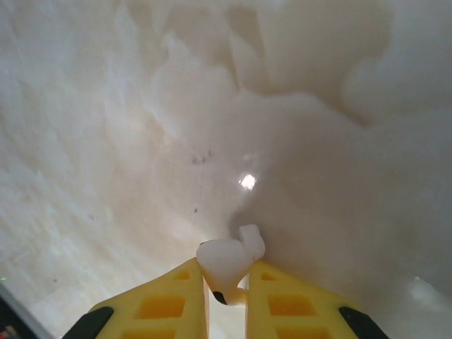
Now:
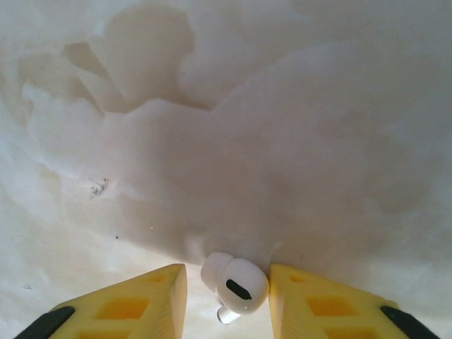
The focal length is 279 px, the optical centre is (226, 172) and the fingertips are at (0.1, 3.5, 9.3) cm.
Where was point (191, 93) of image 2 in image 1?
[352, 101]
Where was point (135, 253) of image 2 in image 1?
[206, 231]
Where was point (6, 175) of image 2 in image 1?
[112, 111]
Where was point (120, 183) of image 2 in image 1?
[224, 162]
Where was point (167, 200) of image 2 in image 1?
[266, 197]
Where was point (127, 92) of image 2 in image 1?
[276, 76]
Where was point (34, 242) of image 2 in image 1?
[113, 182]
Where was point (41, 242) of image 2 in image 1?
[119, 184]
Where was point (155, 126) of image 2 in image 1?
[292, 121]
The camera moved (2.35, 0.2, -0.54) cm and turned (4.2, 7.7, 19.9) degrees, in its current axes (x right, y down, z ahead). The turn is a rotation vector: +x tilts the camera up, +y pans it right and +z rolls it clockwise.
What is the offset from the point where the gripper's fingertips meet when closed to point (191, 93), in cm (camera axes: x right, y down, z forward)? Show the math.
Same point in image 1: (352, 101)
Lens distortion: small
Corrected for the turn = (352, 101) rotated by (-4.2, -7.7, -19.9) degrees = (282, 95)
Disparity in x = 282 - 191 = 91 px
Pixels from centre = 282 - 226 = 56 px
Depth = (focal length * move right - pixels from centre * move ahead) / disparity = (279 * 2.35 - 56 * (-0.54)) / 91 = (655.65 - (-30.24)) / 91 = 685.89 / 91 = 7.5 cm
Right of the camera = (x - centre x) * depth / focal length = (191 - 226) * 7.5 / 279 = -0.9 cm
Down from the camera = (y - centre y) * depth / focal length = (93 - 172) * 7.5 / 279 = -2.1 cm
Offset = (right, down, depth) - fingertips = (-0.9, -2.1, 7.5) - (0.1, 3.5, 9.3) = (-1.0, -5.6, -1.8) cm
If I closed now, would that point be between the fingertips? no
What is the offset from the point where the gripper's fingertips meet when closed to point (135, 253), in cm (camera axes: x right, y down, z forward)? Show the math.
Same point in image 1: (206, 231)
Lens distortion: small
Corrected for the turn = (206, 231) rotated by (-4.2, -7.7, -19.9) degrees = (194, 263)
Disparity in x = 194 - 135 = 59 px
Pixels from centre = 194 - 226 = -32 px
Depth = (focal length * move right - pixels from centre * move ahead) / disparity = (279 * 2.35 - (-32) * (-0.54)) / 59 = (655.65 - 17.28) / 59 = 638.37 / 59 = 10.8 cm
Right of the camera = (x - centre x) * depth / focal length = (135 - 226) * 10.8 / 279 = -3.5 cm
Down from the camera = (y - centre y) * depth / focal length = (253 - 172) * 10.8 / 279 = 3.1 cm
Offset = (right, down, depth) - fingertips = (-3.5, 3.1, 10.8) - (0.1, 3.5, 9.3) = (-3.6, -0.4, 1.5) cm
If I closed now, would that point be between the fingertips? maybe
